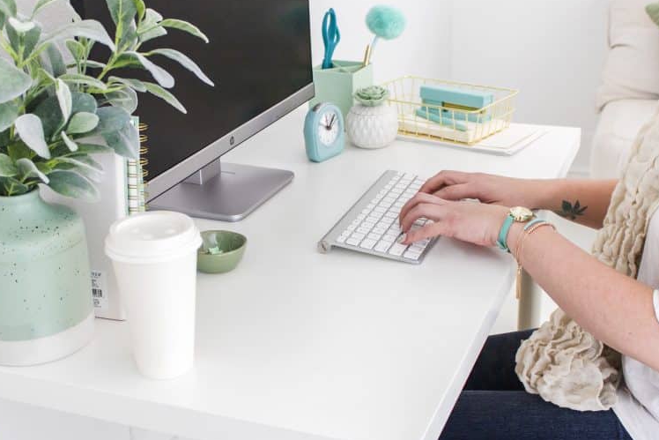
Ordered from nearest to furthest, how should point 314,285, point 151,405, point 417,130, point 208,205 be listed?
point 151,405
point 314,285
point 208,205
point 417,130

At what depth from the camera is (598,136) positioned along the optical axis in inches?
104

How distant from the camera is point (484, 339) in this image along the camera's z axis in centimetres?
98

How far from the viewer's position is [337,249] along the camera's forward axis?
3.81ft

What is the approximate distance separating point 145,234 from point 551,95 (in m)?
2.74

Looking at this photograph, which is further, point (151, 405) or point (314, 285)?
point (314, 285)

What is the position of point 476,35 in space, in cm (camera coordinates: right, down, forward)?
(55, -69, 336)

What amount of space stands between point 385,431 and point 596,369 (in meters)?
0.42

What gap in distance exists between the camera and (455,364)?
90 cm

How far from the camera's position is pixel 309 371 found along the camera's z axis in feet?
2.89

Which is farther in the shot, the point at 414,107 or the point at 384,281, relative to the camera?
the point at 414,107

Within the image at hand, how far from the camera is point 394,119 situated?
157cm

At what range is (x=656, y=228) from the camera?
1040mm

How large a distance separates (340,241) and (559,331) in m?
0.33

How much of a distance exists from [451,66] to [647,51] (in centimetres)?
83

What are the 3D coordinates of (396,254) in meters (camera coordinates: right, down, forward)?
(0.08, 0.04, 1.12)

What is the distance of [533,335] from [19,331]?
0.69 m

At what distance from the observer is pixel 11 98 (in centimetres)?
71

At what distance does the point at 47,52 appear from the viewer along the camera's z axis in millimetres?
839

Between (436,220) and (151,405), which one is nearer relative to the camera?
(151,405)

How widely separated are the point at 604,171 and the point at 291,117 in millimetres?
1160

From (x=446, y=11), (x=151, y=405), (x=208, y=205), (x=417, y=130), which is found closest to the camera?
(x=151, y=405)

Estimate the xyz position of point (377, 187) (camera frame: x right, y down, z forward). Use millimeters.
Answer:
(73, -50, 1356)
